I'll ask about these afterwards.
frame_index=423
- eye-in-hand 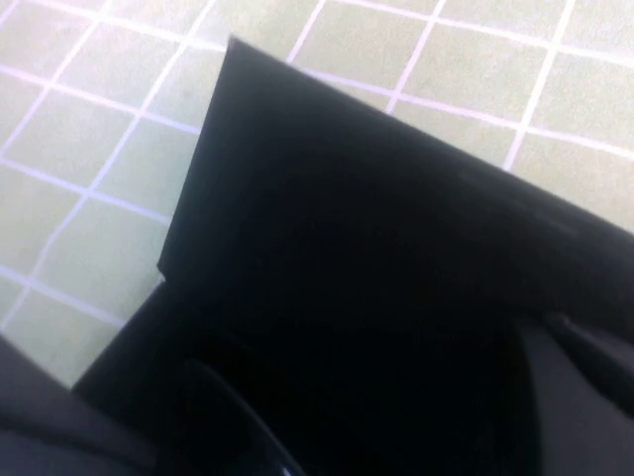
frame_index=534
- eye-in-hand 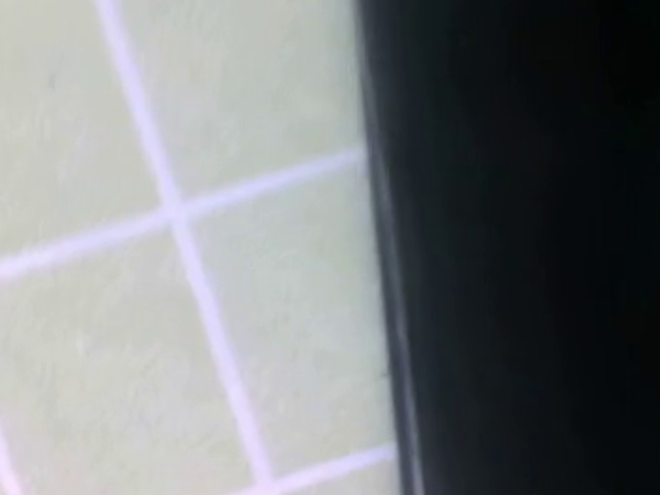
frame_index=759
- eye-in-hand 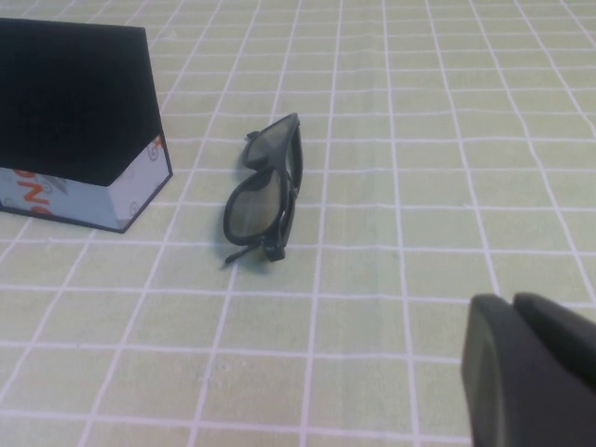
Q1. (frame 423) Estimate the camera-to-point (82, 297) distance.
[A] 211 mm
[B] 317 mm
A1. A

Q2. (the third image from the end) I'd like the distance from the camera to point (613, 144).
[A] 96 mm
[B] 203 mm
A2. B

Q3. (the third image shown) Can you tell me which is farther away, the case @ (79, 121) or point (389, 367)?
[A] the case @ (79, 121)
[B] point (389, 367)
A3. A

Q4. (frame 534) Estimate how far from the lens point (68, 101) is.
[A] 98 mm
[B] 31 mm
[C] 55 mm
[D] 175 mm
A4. D

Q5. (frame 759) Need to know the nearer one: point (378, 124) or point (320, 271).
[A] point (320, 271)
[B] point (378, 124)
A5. A

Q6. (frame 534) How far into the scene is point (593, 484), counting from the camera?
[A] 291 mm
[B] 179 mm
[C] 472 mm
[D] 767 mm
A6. B

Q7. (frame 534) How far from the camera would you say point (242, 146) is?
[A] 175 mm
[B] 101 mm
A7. A

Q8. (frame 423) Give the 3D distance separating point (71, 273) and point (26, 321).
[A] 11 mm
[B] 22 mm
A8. B

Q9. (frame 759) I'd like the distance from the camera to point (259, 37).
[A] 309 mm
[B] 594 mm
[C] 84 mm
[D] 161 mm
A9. B

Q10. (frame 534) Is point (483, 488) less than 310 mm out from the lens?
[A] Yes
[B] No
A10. A

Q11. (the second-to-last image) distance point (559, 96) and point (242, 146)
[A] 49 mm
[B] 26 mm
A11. A

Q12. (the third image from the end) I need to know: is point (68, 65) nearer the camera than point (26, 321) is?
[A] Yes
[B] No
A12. B

